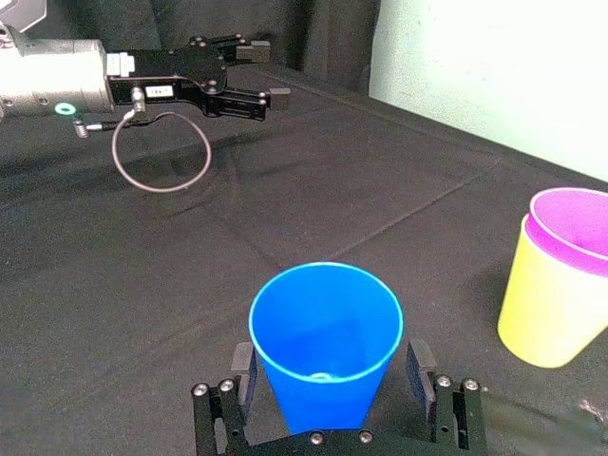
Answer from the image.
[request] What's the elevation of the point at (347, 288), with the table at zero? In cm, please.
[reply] 7.1
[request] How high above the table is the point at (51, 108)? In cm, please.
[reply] 10.7
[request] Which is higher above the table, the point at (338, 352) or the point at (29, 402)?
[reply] point at (338, 352)
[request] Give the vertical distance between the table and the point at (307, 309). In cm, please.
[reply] 5.5
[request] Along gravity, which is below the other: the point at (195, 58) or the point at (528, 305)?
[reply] point at (528, 305)
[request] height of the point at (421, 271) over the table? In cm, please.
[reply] 0.0
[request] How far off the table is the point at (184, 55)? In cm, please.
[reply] 12.9
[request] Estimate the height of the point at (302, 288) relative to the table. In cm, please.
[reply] 7.0
